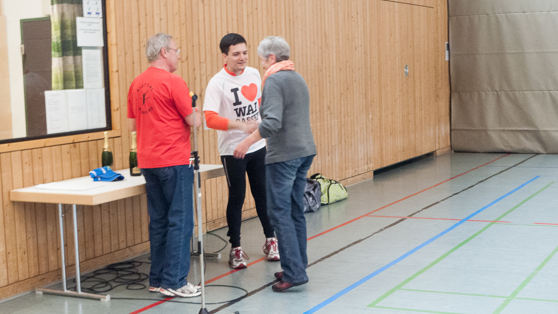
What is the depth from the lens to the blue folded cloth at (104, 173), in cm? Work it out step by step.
Opposite edges: (89, 173), (124, 178)
Real size across the view ~ 23.5 cm
Size in the image = sqrt((124 - 89)**2 + (178 - 173)**2) = 35 px
Focal length ~ 620 px
Distance from the camera = focal length * real size / size in the image = 620 * 23.5 / 35 = 416.3 cm
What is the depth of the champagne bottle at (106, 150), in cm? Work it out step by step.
Opposite edges: (107, 131), (107, 166)
Real size across the view ~ 24.4 cm
Size in the image = 166 - 131 = 35 px
Distance from the camera = focal length * real size / size in the image = 620 * 24.4 / 35 = 432.2 cm
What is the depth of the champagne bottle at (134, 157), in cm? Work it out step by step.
Opposite edges: (132, 131), (137, 176)
Real size across the view ~ 31.0 cm
Size in the image = sqrt((137 - 132)**2 + (176 - 131)**2) = 45 px
Distance from the camera = focal length * real size / size in the image = 620 * 31.0 / 45 = 427.1 cm
